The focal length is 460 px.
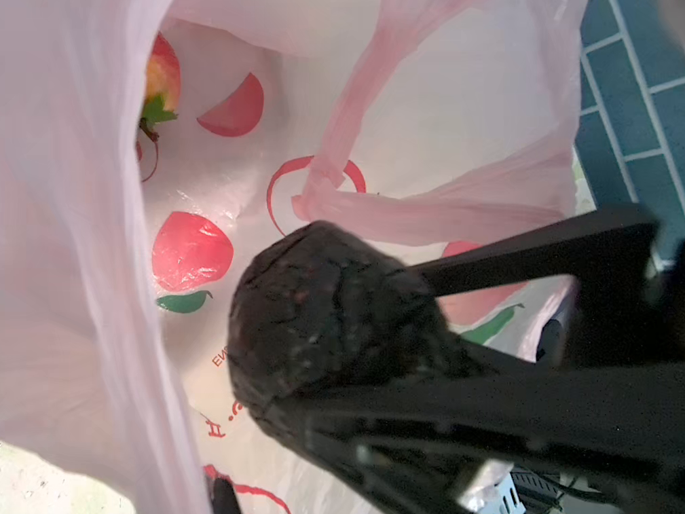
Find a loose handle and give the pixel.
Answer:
(366, 108)

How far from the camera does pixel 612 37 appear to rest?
0.607 m

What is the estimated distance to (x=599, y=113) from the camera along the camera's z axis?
2.162ft

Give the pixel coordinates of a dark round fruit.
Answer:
(331, 319)

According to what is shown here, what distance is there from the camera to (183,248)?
279mm

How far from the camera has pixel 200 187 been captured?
28.7cm

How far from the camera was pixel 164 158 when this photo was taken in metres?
0.272

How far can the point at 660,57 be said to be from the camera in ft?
1.947
